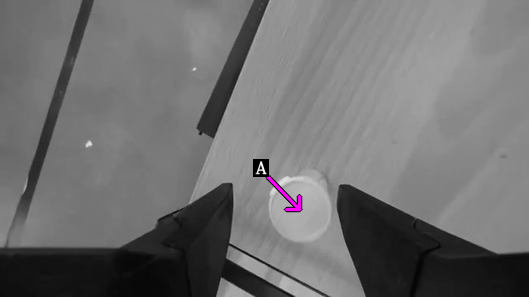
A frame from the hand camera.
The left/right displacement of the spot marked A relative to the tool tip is 0.4 centimeters to the right.
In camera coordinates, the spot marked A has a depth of 11.0 centimeters.
